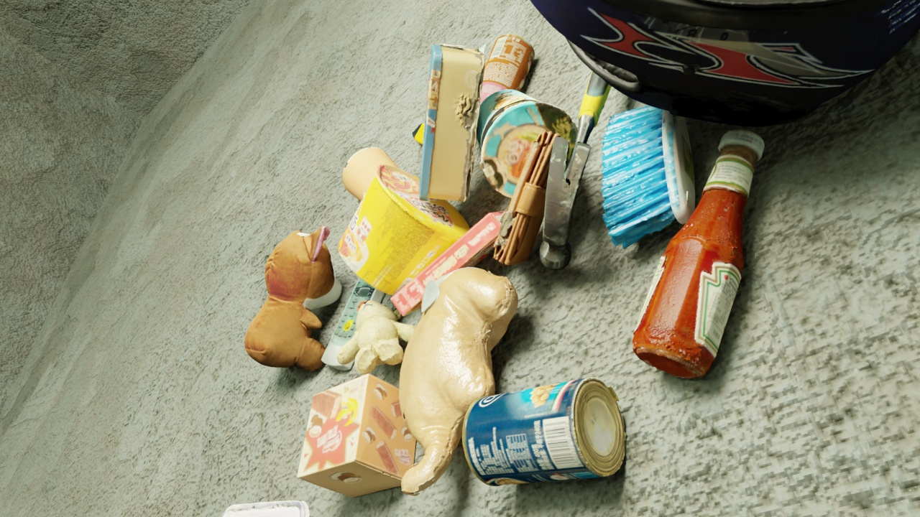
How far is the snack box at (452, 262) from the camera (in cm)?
73.3
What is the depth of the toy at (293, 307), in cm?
91.3
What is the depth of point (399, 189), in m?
0.98
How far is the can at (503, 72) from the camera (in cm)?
87.0
